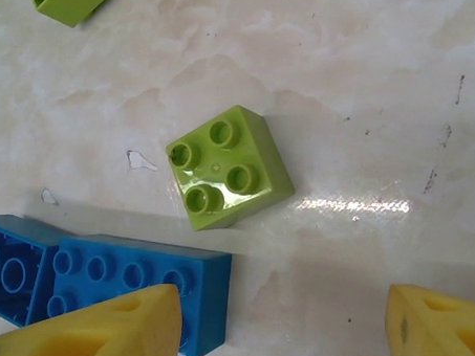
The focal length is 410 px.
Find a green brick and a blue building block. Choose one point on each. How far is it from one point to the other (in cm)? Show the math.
Green brick: at (231, 174), depth ≈ 12.8 cm
Blue building block: at (4, 273), depth ≈ 16.0 cm
Offset in the image plane ≈ 10.2 cm
Depth offset = 16.0 - 12.8 = 3.2 cm
Total distance = √(offset in the image plane² + depth offset²) = √(10.2² + 3.2²) = 10.7 cm
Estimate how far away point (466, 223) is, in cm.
12.2
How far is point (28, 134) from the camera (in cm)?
19.6
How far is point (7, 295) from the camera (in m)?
0.161
